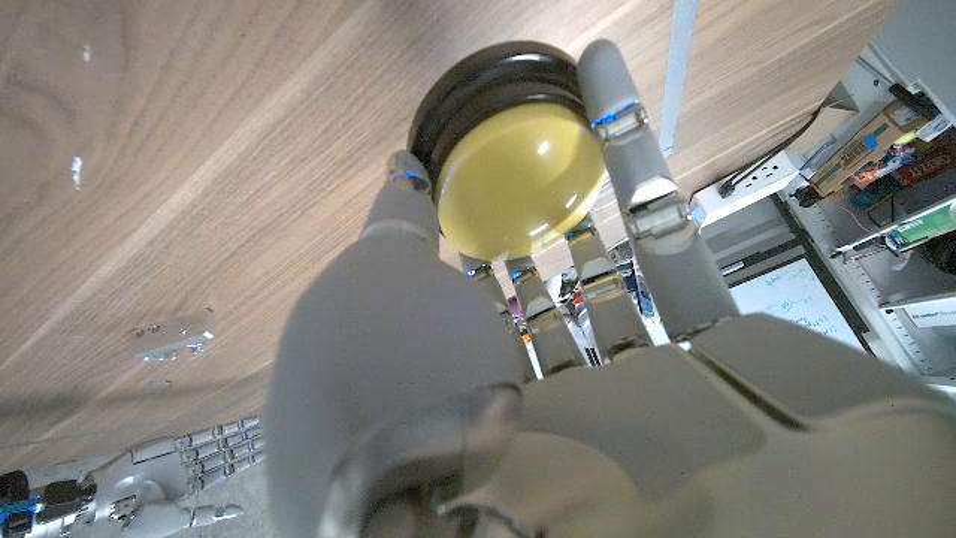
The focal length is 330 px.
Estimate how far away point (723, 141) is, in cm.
45.1
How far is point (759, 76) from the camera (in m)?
0.348
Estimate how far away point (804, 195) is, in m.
1.700
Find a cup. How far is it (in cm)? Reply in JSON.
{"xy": [172, 332], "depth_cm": 35.7}
